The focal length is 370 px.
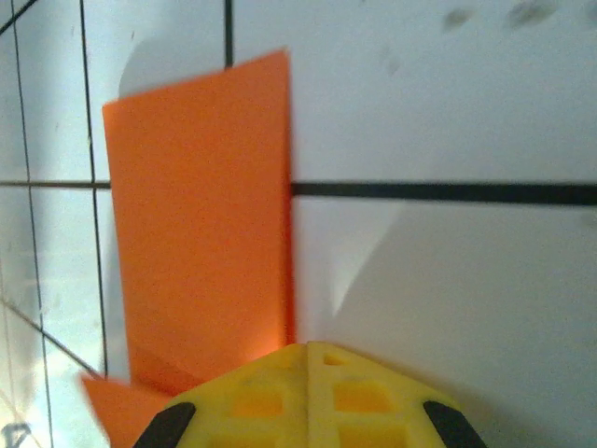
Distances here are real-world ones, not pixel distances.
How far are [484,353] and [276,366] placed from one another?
0.136 ft

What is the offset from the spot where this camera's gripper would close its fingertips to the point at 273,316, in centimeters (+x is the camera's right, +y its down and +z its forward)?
(-0.9, -1.0, 1.0)

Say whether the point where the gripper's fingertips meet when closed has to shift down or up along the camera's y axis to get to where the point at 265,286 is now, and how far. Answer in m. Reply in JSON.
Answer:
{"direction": "up", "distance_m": 0.018}

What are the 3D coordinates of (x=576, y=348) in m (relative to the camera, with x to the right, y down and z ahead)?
(0.046, 0.020, 0.060)

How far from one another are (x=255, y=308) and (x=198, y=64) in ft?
0.25

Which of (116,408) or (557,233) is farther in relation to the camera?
(116,408)

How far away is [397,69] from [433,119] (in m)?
0.01

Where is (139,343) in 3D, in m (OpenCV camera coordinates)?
(-0.068, 0.049, 0.157)

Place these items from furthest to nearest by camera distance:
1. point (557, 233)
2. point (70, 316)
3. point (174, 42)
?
point (70, 316)
point (174, 42)
point (557, 233)

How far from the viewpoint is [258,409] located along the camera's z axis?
0.07 meters

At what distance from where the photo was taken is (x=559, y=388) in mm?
62

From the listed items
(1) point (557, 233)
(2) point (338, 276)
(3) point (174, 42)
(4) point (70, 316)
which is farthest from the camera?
(4) point (70, 316)

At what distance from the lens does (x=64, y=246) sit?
0.20 m

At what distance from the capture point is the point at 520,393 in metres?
0.07

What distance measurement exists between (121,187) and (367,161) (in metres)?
0.11

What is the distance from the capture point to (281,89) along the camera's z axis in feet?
0.31

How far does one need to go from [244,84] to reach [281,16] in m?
0.02

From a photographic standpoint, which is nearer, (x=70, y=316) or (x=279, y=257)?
(x=279, y=257)

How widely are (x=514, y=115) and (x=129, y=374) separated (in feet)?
0.59

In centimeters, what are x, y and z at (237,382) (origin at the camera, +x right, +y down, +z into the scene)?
(-1.2, 3.0, 7.1)

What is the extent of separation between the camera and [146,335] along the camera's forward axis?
152mm

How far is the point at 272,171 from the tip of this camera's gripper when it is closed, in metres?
0.05

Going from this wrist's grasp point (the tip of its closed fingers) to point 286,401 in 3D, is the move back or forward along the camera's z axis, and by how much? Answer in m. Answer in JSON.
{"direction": "back", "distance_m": 0.028}

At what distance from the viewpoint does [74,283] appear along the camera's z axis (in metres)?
0.20

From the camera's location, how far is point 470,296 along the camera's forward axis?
0.07m

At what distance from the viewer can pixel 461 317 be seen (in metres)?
0.07

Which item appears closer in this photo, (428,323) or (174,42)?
(428,323)
